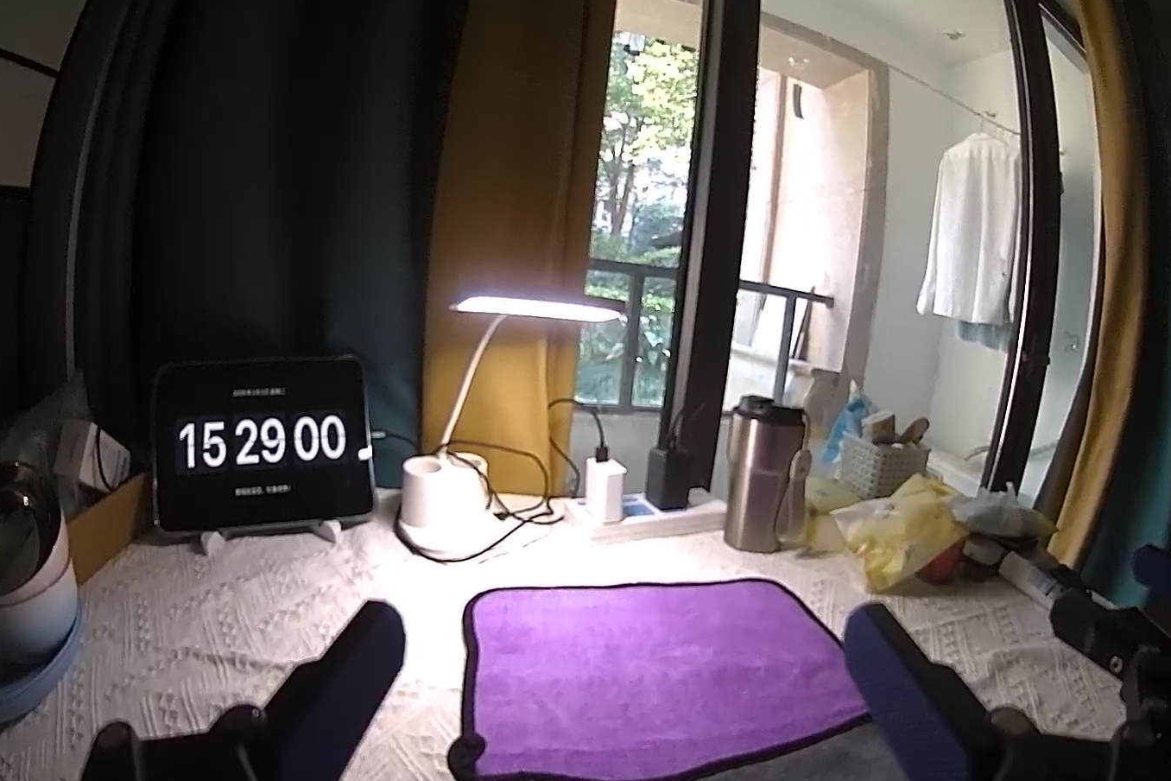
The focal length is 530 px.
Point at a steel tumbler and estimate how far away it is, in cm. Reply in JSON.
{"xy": [762, 479], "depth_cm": 54.8}
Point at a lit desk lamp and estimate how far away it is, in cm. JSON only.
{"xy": [446, 498], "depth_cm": 52.2}
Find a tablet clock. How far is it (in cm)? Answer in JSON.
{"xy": [262, 445], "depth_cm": 45.9}
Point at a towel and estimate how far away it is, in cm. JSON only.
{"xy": [659, 678], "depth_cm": 35.6}
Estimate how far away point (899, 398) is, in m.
2.42
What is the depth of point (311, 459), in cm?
48.9
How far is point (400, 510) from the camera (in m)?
0.55
